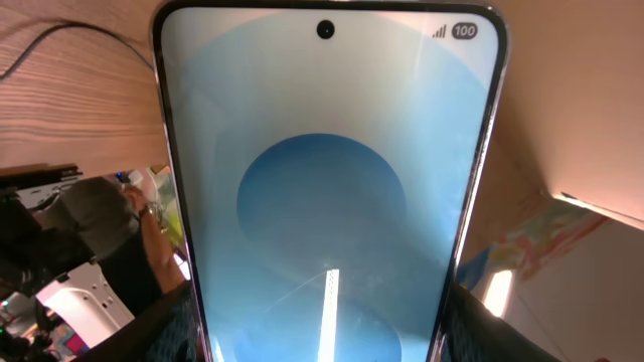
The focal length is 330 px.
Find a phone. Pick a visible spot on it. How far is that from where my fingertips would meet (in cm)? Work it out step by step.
Where the fingertips would meet: at (319, 297), depth ≈ 9.5 cm
Phone: at (329, 96), depth ≈ 7.2 cm
Ahead = object depth − fingertip depth = 7.2 − 9.5 = -2.3 cm
Right of the fingertips ≈ 0.2 cm
Down from the fingertips ≈ -5.3 cm
Distance = √(ahead² + right² + down²) = √((-2.3)² + 0.2² + (-5.3)²) = 5.8 cm
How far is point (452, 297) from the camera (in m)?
0.082
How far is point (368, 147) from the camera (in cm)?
7.6
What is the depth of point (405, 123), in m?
0.073
